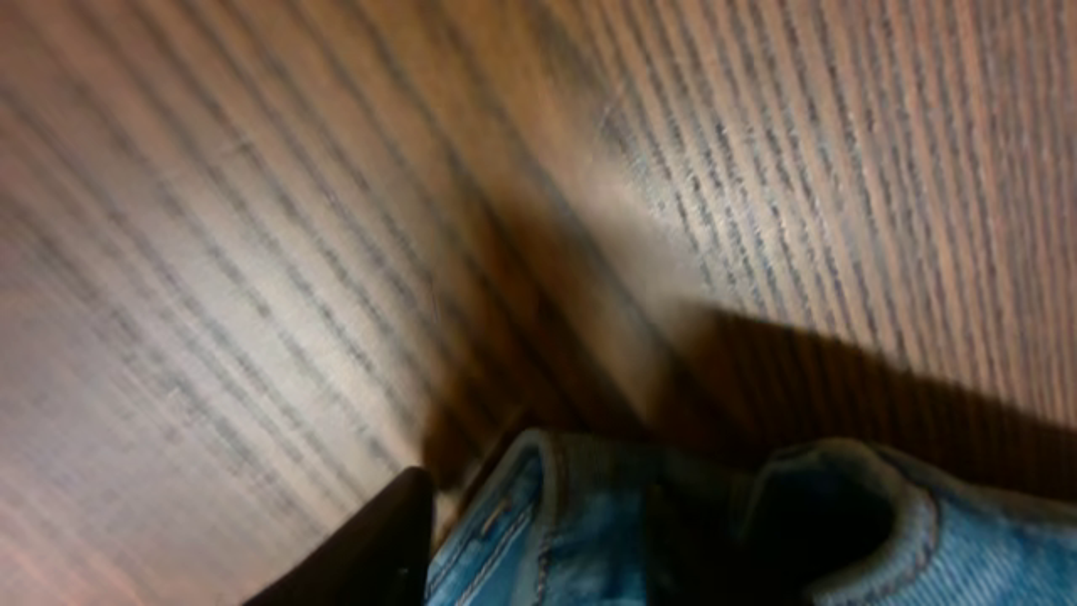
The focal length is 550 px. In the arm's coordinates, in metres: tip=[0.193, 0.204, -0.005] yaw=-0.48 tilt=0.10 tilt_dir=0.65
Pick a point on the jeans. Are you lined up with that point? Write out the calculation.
Jeans: pixel (608, 522)
Where the gripper would land: (534, 497)
Offset right in the picture ≈ 0.013 m
Offset up in the picture ≈ -0.002 m
Picture right, in the arm's axes = (cos(yaw), sin(yaw)) = (cos(-0.48), sin(-0.48)) = (0.887, -0.462)
Picture up, in the arm's axes = (-sin(yaw), cos(yaw)) = (0.462, 0.887)
Move = offset right × picture right + offset up × picture up = 0.013 × (0.887, -0.462) + (-0.002) × (0.462, 0.887) = (0.011, -0.008) m
New position = tip + move = (0.193, 0.204) + (0.011, -0.008) = (0.204, 0.196) m
Distance to move = √(0.011² + (-0.008)²) = 0.014 m
Lined up (within 0.02 m)? 0.014 < 0.02, so yes
